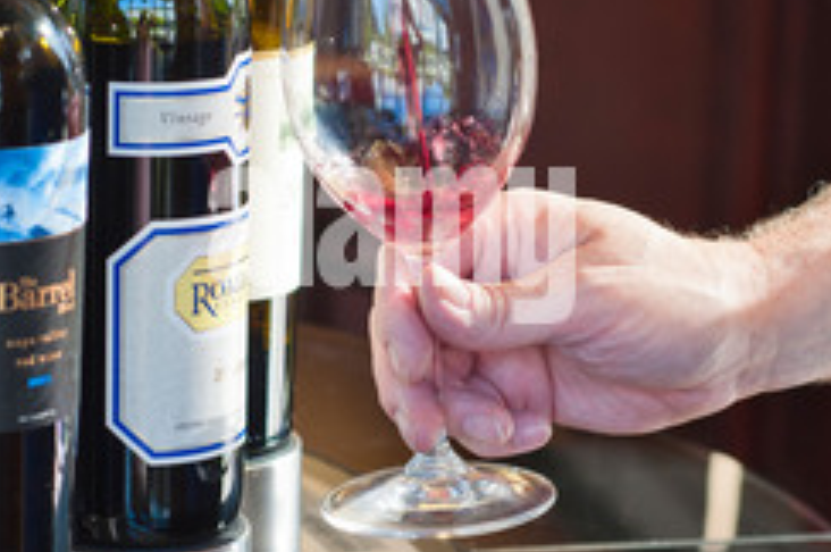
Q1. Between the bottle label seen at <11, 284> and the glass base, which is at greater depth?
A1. The glass base.

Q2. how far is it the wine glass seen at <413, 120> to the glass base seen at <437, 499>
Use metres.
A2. 0.21 m.

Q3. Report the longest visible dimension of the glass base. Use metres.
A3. 0.09 m.

